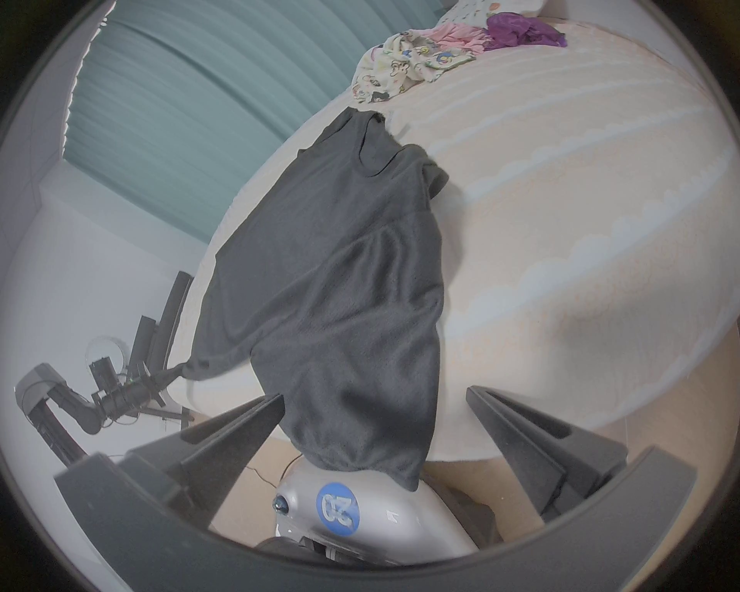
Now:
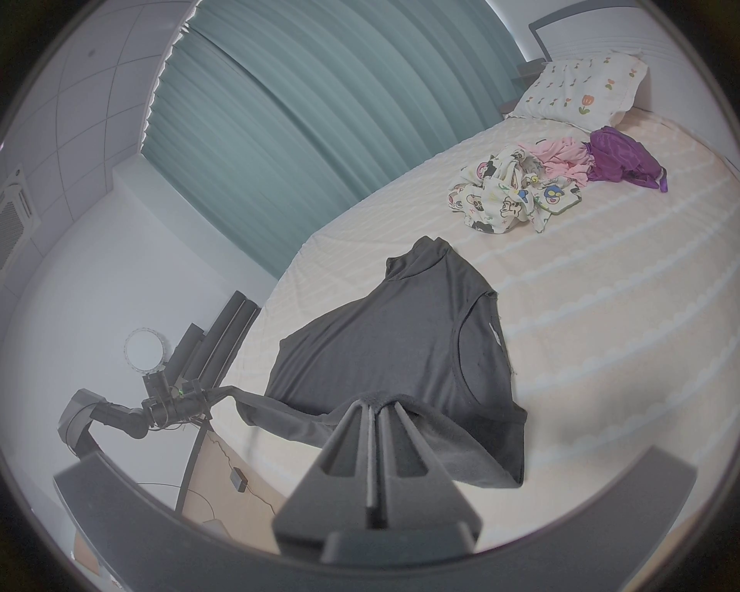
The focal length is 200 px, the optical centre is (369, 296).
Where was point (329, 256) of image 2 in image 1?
[254, 190]
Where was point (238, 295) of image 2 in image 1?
[182, 275]
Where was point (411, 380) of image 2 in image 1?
[307, 213]
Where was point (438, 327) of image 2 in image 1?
[333, 166]
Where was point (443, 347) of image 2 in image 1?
[336, 175]
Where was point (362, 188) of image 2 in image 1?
[288, 132]
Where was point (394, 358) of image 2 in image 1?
[294, 210]
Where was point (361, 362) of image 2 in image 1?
[267, 233]
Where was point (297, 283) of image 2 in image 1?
[227, 227]
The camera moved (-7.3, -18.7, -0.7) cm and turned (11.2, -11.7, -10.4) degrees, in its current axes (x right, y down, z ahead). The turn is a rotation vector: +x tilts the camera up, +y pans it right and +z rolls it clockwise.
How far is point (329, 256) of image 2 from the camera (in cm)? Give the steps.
Match in image 1: (254, 190)
Lens distortion: too large to triangulate
Estimated depth ≈ 89.0 cm
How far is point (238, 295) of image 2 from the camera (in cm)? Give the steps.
Match in image 1: (182, 275)
Lens distortion: too large to triangulate
Estimated depth ≈ 219.5 cm
